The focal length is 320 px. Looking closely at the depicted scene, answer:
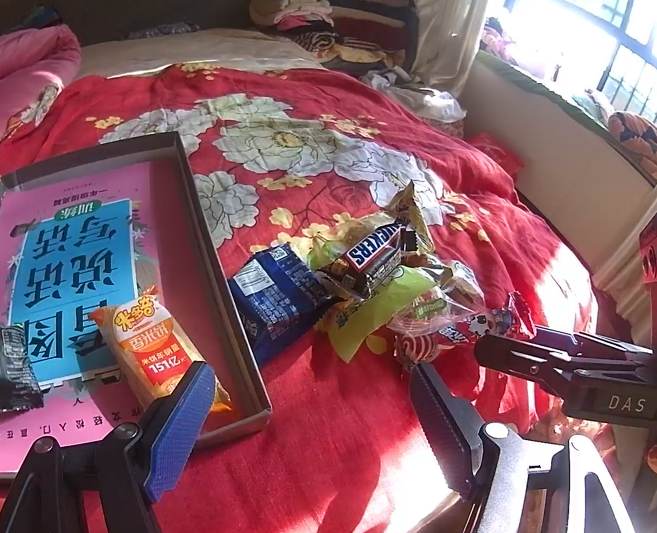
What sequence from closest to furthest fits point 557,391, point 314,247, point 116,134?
point 557,391
point 314,247
point 116,134

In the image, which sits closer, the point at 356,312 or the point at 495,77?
the point at 356,312

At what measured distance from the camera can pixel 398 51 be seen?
1.534 m

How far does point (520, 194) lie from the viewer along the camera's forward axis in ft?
4.765

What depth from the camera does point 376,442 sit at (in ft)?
0.532

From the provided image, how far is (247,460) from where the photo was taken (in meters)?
0.141

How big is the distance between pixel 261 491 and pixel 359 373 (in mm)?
95

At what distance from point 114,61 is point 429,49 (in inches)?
62.49

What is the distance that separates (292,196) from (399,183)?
5.07 inches

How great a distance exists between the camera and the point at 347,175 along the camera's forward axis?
1.036 ft

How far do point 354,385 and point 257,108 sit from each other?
42.2 cm

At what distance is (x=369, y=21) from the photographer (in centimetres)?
140.5

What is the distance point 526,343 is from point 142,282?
24.3cm

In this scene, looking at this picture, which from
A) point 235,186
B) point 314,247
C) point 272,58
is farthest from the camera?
point 272,58

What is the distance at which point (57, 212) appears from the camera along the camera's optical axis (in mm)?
216

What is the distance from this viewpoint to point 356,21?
1391mm

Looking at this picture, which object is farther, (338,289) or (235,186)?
(235,186)

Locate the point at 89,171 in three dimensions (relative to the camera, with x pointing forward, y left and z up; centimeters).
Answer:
(25.4, 24.9, 10.5)

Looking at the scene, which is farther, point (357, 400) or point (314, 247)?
point (314, 247)

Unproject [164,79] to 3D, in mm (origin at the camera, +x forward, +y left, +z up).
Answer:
(503, 327, 388)

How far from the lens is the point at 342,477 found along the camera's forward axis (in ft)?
0.476

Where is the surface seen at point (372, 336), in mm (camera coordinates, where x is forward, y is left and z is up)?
(213, -31, -48)

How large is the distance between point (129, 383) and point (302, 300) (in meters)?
0.115
